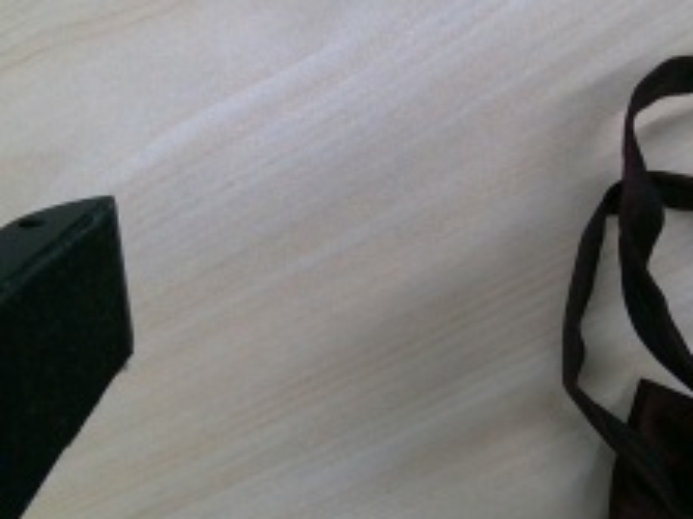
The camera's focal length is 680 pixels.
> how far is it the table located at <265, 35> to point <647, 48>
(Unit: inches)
It's about 3 in.
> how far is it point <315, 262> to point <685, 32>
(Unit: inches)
It's about 4 in.
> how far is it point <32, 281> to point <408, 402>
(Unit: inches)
It's about 4 in.
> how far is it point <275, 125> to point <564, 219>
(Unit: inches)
It's about 3 in.
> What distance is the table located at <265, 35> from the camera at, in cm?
It's about 16 cm away.
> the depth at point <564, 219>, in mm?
145 mm.
